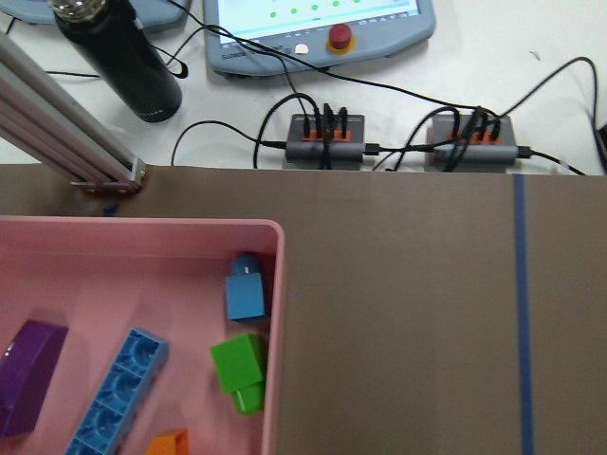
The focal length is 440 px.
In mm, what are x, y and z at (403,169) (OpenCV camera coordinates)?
(123, -71, 547)

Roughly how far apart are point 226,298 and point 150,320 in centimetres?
7.5

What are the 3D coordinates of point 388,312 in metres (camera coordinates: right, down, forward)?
(0.076, 0.078, 0.397)

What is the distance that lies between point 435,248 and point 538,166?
0.716 ft

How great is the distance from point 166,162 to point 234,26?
207 millimetres

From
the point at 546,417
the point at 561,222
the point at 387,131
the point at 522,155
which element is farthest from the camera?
the point at 387,131

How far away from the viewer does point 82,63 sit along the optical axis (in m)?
0.638

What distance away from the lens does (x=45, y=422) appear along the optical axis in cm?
39.9

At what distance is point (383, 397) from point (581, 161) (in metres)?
0.380

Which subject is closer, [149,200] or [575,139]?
[149,200]

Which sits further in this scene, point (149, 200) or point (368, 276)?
point (149, 200)

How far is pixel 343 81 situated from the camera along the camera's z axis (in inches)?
23.14

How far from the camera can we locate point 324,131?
46.5 centimetres

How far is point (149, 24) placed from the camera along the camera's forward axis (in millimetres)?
619

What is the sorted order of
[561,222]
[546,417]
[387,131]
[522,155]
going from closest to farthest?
[546,417]
[561,222]
[522,155]
[387,131]

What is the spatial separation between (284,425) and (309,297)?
0.368 feet

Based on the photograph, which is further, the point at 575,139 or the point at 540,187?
the point at 575,139

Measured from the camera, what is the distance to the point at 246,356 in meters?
0.342

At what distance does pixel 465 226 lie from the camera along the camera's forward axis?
0.412m

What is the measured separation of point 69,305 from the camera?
0.425m

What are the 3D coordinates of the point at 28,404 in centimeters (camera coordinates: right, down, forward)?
(-24.2, 15.7, 38.3)

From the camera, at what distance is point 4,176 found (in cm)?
47.2

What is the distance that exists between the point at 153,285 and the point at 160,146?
237 millimetres
